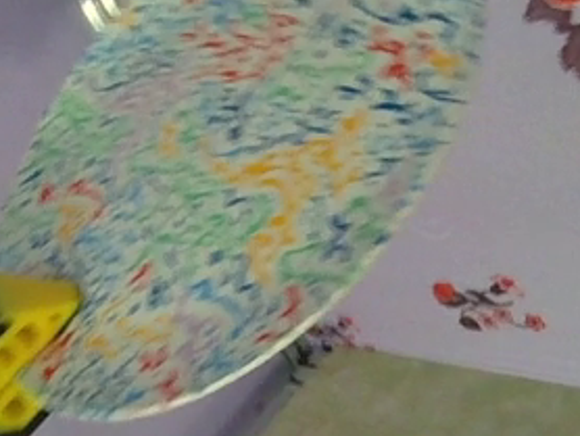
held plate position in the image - (251, 138)
